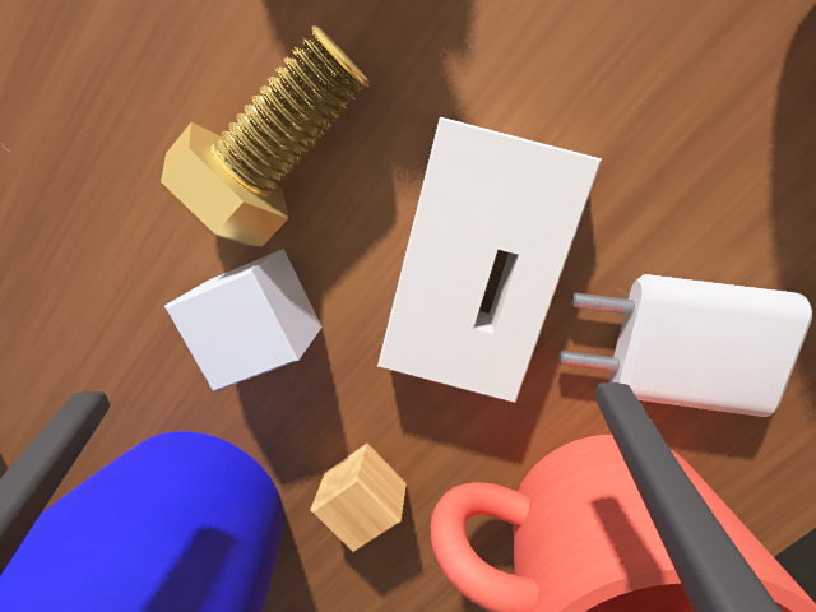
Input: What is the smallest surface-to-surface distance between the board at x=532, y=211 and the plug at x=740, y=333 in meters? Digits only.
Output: 0.008
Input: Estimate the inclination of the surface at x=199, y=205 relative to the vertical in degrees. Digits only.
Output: 89
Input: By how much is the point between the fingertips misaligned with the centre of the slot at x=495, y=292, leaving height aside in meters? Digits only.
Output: 0.034
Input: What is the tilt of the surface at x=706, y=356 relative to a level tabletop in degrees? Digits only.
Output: 0
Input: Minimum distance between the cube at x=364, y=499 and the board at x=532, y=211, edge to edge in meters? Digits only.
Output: 0.038
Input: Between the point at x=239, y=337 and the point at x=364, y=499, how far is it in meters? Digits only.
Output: 0.067
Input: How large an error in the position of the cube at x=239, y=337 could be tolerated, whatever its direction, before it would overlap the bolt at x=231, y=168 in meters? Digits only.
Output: 0.004
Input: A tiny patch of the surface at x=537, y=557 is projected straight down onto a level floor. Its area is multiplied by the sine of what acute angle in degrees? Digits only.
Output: 5
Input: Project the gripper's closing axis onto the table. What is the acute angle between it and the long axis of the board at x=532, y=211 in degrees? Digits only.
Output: 76
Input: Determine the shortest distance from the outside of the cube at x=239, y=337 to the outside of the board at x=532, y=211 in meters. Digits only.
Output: 0.022
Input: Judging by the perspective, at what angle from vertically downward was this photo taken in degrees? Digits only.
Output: 19
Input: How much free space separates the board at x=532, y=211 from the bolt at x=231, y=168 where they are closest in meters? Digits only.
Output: 0.020
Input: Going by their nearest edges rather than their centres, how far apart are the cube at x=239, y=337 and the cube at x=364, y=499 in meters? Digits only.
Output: 0.045
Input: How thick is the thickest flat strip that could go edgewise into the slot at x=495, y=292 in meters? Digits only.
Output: 0.006
